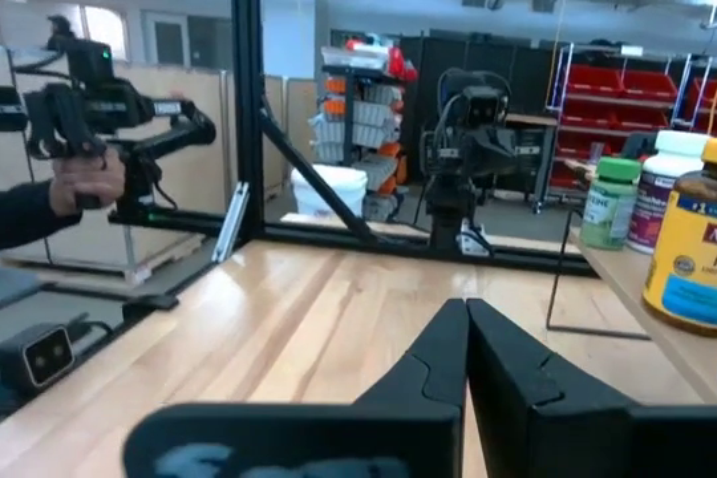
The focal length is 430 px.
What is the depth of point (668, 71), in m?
3.877
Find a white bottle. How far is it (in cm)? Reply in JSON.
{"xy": [680, 145], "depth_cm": 43.7}
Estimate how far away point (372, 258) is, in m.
0.764
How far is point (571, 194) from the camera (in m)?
4.135
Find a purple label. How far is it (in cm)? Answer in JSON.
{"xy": [653, 185], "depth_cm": 44.9}
